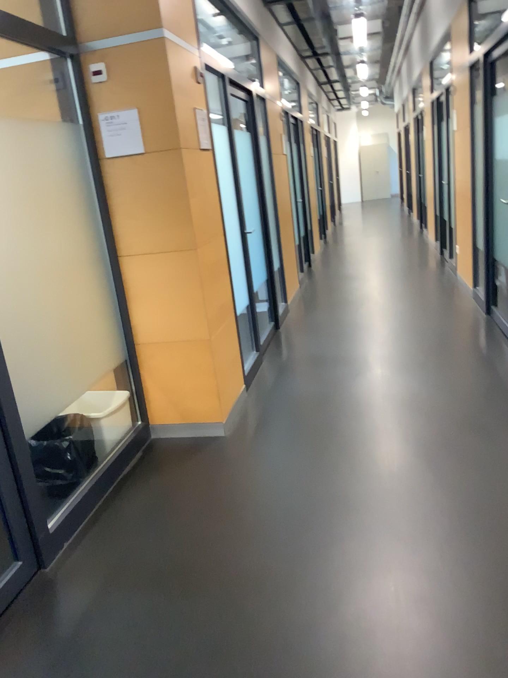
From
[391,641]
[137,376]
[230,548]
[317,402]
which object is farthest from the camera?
[317,402]

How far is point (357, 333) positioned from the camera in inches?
188

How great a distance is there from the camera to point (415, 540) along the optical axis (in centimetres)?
216

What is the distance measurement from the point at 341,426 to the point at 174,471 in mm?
961

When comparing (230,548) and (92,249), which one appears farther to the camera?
(92,249)

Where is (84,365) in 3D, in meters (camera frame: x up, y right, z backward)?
(-0.14, -0.83, -2.75)

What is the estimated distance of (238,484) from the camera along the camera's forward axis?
270cm

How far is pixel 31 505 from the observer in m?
2.20

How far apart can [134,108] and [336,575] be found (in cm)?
230

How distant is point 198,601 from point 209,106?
2813 millimetres

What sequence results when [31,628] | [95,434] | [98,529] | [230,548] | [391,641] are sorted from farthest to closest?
[95,434]
[98,529]
[230,548]
[31,628]
[391,641]

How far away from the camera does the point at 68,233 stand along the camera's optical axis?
2953 mm

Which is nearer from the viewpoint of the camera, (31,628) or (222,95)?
(31,628)

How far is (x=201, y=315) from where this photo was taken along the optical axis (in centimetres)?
307

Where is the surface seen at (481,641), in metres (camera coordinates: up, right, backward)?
(-0.91, 0.68, -1.69)

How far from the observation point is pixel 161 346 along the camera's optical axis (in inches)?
123

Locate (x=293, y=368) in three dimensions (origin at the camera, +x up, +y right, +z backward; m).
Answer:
(-0.23, 0.29, -4.18)

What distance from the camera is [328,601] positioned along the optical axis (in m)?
1.90

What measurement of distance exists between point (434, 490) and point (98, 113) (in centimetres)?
241

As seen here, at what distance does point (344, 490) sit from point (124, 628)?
43.5 inches

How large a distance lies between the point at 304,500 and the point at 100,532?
0.90 meters

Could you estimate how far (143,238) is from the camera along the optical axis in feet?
9.70

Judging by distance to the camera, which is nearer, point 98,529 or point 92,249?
point 98,529
